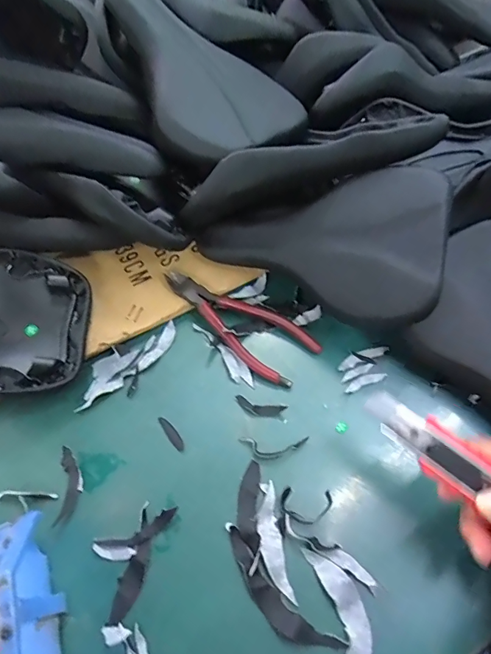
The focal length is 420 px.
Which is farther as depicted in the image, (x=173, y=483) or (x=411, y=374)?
(x=411, y=374)

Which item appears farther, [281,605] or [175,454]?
[175,454]

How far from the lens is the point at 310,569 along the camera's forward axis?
296 mm

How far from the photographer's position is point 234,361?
37.2 centimetres

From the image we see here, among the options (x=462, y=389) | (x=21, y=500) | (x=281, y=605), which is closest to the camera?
(x=281, y=605)

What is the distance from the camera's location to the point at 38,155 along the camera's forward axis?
35.5 centimetres

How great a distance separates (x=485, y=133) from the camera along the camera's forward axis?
374mm

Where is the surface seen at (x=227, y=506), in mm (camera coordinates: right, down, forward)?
(-14, 136, 316)

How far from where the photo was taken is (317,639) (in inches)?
10.89

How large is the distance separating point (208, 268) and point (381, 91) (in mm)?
225

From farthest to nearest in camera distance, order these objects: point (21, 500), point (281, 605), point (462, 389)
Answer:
point (462, 389) > point (21, 500) > point (281, 605)

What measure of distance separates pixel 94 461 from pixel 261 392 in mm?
147

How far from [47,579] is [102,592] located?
39mm

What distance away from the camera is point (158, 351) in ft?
1.244

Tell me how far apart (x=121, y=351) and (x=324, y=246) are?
0.202 metres

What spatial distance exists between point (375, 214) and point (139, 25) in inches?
10.44

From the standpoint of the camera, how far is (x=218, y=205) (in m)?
0.356

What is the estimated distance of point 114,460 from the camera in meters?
0.339

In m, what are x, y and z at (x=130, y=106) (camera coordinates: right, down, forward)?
(-0.111, -0.213, 0.404)

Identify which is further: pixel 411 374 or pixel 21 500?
pixel 411 374

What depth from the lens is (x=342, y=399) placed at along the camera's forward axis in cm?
35.7

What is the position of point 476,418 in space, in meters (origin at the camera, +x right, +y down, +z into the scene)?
(0.190, 0.075, 0.343)

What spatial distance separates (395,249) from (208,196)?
0.157 m
